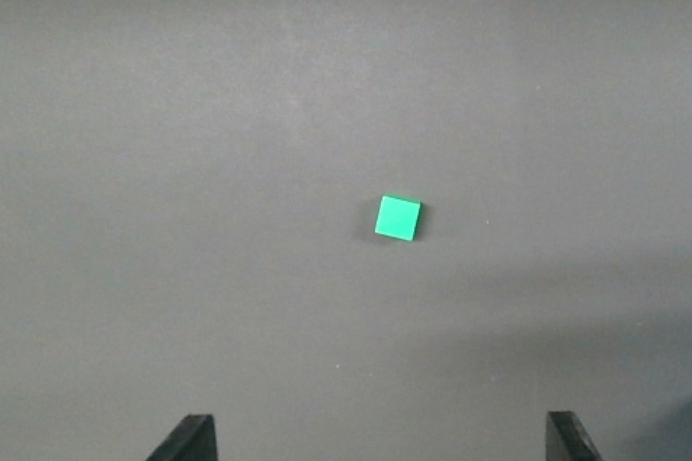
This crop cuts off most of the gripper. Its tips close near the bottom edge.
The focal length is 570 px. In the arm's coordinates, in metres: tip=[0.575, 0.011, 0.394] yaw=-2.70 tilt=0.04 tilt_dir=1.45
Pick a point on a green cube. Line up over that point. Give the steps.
Green cube: at (396, 220)
Where the gripper would land: (418, 250)
Error right in the picture ≈ -0.019 m
Error up in the picture ≈ 0.031 m
Picture right, in the arm's axes = (cos(yaw), sin(yaw)) = (cos(-2.70), sin(-2.70)) = (-0.904, -0.427)
Picture up, in the arm's axes = (-sin(yaw), cos(yaw)) = (0.427, -0.904)
Move = error right × picture right + error up × picture up = -0.019 × (-0.904, -0.427) + 0.031 × (0.427, -0.904) = (0.030, -0.020) m
Target = tip + move = (0.575, 0.011) + (0.030, -0.020) = (0.605, -0.009) m
Distance to move = √(0.030² + (-0.020)²) = 0.036 m
Lined up to begin with (within 0.02 m)? 0.036 ≥ 0.02, so no
